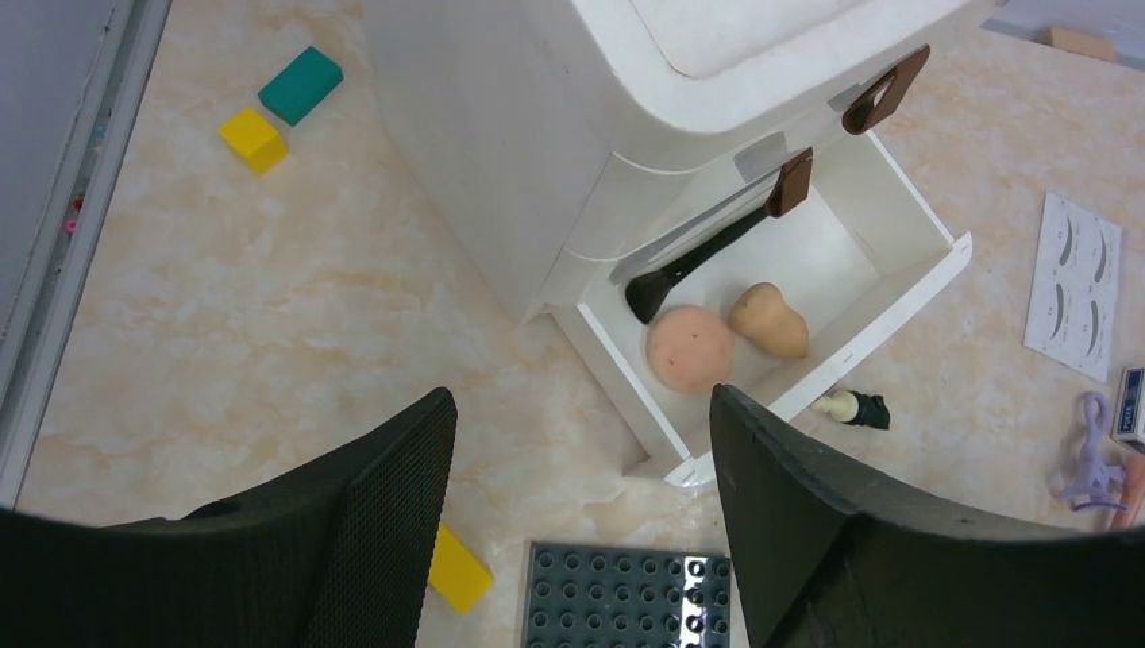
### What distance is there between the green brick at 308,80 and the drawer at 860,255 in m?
0.408

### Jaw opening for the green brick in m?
0.029

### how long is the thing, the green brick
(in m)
0.051

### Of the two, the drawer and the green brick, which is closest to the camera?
green brick

